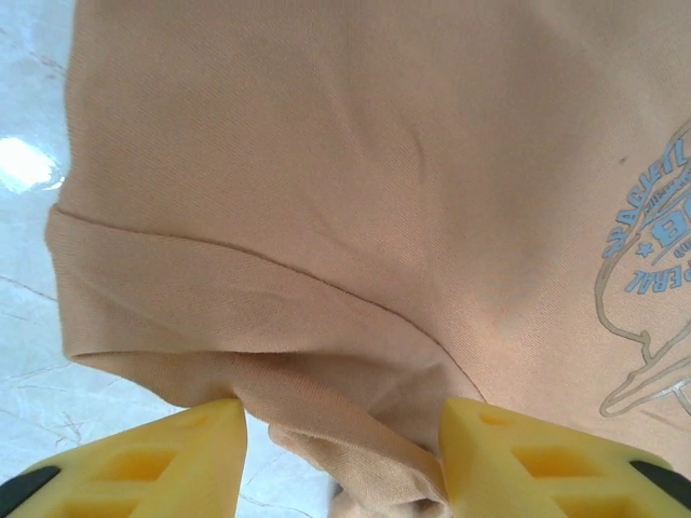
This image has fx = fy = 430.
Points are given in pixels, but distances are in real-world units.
Prompt: How long would a straight line from the spot at x=136, y=145 to the spot at x=633, y=117 be? No need to be exact. Write numbers in words.
Response: eleven centimetres

Prompt: Relative to the camera, is the spot at x=633, y=117 nearer than the spot at x=465, y=362? True or false?
Response: true

Prompt: Length of the straight line joining the spot at x=505, y=248 and the spot at x=124, y=60? No need to be exact. Write numbers in words.
Response: nine centimetres

